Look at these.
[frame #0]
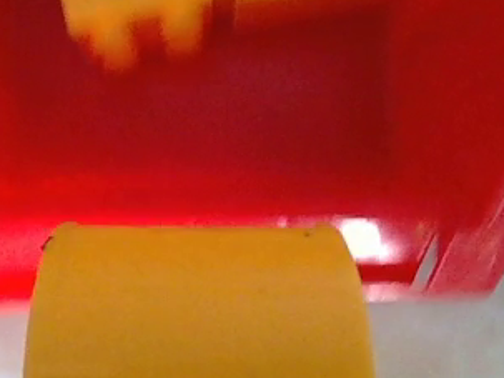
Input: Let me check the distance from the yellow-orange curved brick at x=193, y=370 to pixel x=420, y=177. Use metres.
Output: 0.106 m
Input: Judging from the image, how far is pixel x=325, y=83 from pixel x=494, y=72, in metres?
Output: 0.058 m
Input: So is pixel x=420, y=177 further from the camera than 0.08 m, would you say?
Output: yes
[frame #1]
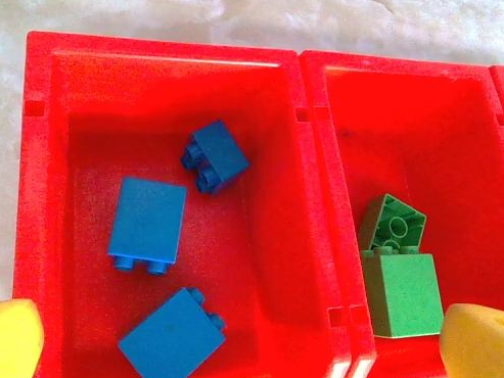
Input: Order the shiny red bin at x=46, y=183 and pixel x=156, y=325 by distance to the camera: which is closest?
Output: the shiny red bin at x=46, y=183
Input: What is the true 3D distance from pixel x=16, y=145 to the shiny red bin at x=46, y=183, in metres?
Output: 0.096 m
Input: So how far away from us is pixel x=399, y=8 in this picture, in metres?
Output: 0.341 m
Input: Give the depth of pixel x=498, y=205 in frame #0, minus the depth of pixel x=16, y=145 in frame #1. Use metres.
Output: -0.097 m
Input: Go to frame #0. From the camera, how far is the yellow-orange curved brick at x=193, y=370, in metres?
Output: 0.058 m
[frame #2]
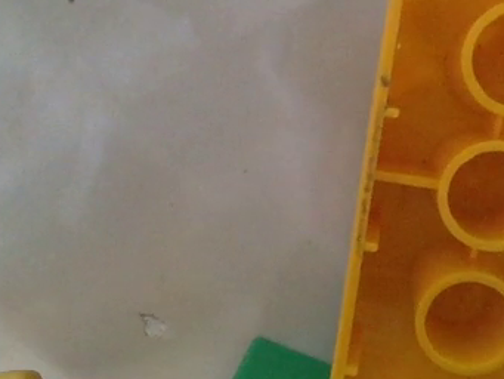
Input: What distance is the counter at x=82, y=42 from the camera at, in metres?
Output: 0.097 m
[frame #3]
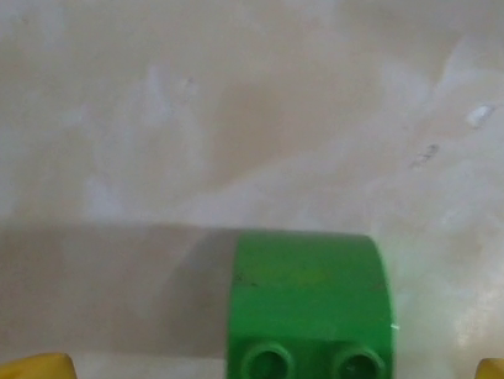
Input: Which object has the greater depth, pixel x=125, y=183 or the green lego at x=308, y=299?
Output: pixel x=125, y=183
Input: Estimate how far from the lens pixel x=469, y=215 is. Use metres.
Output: 0.117 m
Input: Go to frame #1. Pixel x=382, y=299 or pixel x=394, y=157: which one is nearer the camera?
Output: pixel x=382, y=299
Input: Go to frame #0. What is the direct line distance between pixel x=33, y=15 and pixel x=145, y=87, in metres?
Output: 0.034 m
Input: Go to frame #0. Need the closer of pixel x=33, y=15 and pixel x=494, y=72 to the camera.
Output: pixel x=494, y=72
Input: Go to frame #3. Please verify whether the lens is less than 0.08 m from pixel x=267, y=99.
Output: no
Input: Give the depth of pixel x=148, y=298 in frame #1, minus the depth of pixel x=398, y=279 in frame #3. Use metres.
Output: 0.098 m
